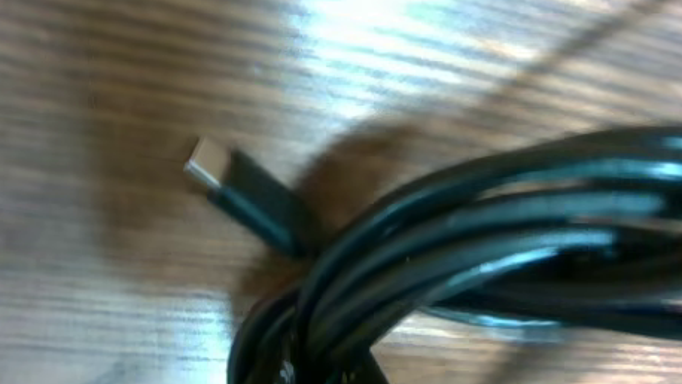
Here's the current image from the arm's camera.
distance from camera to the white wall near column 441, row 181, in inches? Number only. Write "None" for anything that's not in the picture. None
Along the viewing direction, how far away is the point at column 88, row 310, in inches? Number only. 3.9
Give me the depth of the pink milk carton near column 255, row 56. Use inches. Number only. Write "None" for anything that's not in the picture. None
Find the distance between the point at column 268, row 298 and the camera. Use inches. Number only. 4.0
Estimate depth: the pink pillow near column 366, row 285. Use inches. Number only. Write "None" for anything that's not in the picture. None
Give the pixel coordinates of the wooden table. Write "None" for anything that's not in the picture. column 27, row 52
